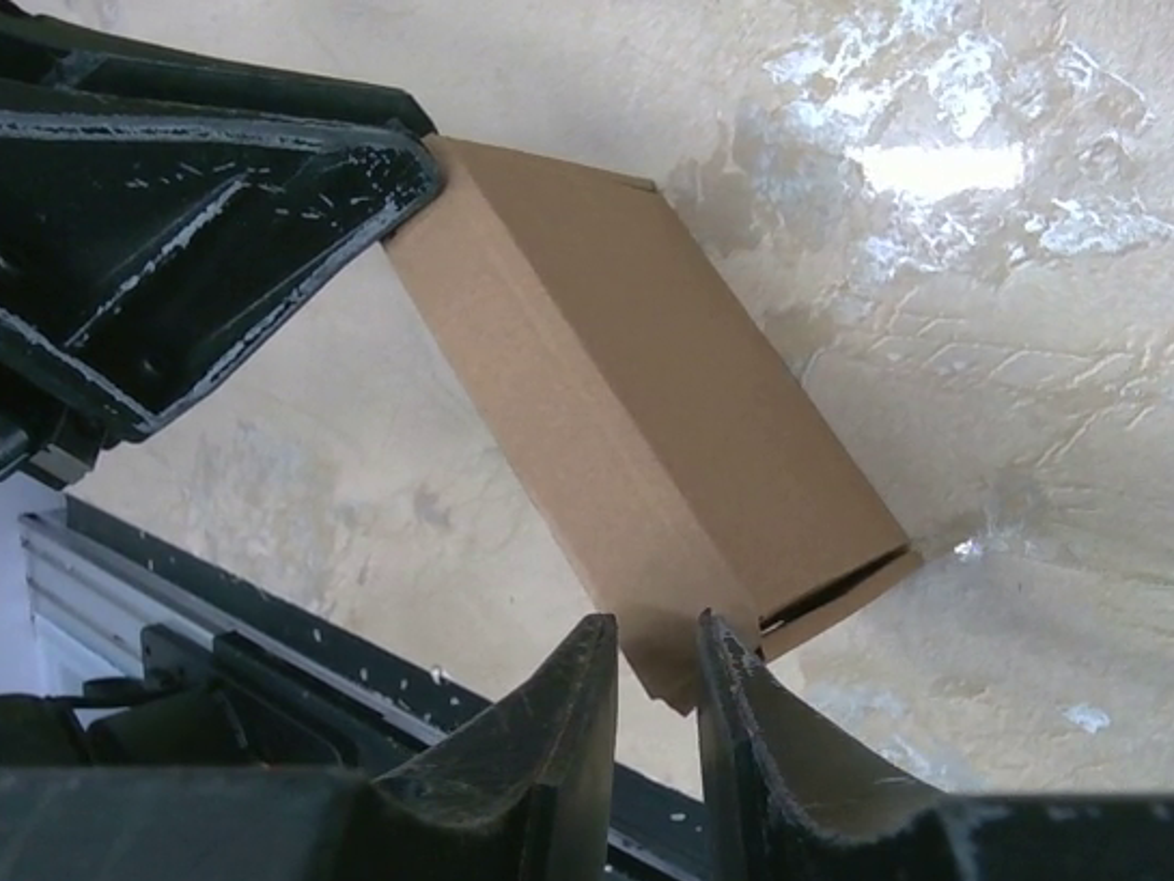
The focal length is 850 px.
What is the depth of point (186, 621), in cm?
47.5
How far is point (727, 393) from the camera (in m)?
0.202
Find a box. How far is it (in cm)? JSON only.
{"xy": [694, 485], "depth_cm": 17.2}
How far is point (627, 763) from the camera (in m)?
0.295
